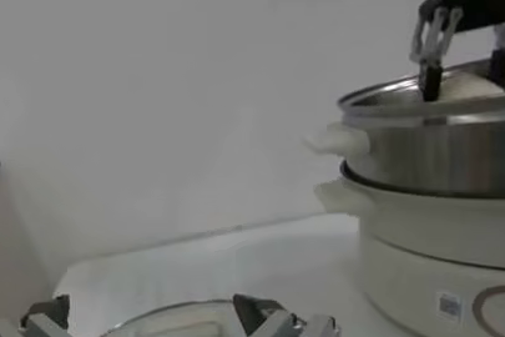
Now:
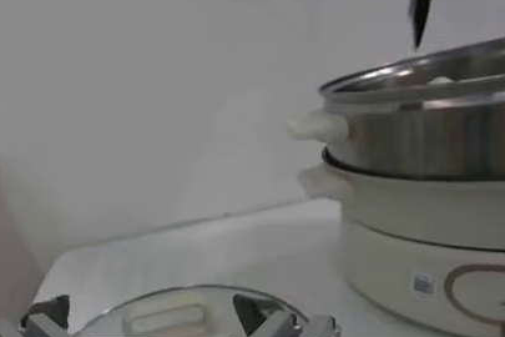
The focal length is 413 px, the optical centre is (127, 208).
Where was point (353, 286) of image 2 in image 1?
[373, 304]
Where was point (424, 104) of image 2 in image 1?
[449, 119]
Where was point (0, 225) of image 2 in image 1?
[11, 235]
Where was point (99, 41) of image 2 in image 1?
[112, 53]
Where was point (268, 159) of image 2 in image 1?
[282, 172]
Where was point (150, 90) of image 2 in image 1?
[163, 102]
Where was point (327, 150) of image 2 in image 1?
[346, 164]
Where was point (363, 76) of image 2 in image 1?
[383, 89]
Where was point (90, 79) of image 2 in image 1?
[103, 90]
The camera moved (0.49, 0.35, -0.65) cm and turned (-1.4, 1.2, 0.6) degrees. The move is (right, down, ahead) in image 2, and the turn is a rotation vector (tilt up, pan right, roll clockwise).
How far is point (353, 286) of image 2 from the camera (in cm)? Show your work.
Match in image 1: (373, 304)
Lens distortion: small
Corrected for the turn = (373, 304) rotated by (1.4, -1.2, -0.6) degrees = (361, 290)
Parallax in x = 361 - 353 = 8 px, too small to triangulate
Depth: about 45.8 cm
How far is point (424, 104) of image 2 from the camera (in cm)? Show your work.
Match in image 1: (449, 119)
Lens distortion: too large to triangulate
Depth: about 30.2 cm
